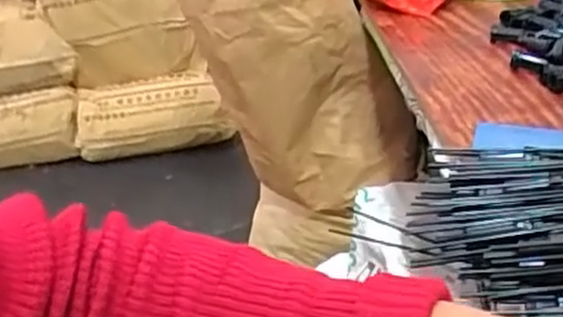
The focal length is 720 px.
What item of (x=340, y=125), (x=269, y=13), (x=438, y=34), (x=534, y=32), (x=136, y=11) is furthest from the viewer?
(x=136, y=11)

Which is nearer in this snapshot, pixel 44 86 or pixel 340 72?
pixel 340 72

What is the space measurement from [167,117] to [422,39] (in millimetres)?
1605

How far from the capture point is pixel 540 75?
0.843 m

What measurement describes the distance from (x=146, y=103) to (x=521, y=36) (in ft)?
5.866

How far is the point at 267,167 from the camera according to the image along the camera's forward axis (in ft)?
4.480

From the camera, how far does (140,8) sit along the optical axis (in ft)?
8.003

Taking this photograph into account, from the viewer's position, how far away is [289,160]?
4.406 feet

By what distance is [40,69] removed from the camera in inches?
95.50

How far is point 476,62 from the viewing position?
946 millimetres

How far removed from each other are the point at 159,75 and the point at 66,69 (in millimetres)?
304

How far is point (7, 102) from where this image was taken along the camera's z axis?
8.228ft

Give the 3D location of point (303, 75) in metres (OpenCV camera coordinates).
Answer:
(0.041, -0.146, 1.285)

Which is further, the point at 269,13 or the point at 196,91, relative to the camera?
the point at 196,91

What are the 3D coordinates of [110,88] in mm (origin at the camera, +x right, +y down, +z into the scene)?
(-576, -244, 2592)

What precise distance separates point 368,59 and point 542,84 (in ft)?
1.583

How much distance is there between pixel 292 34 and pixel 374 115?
22.7 cm

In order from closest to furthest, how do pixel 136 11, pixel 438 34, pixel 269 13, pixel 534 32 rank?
pixel 534 32, pixel 438 34, pixel 269 13, pixel 136 11

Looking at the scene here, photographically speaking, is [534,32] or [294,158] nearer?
[534,32]

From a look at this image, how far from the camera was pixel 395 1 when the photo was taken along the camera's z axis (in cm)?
114.3

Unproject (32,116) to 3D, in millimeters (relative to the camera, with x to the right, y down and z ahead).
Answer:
(-810, -145, 2545)

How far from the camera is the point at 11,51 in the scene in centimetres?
241.5

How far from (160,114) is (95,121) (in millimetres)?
227
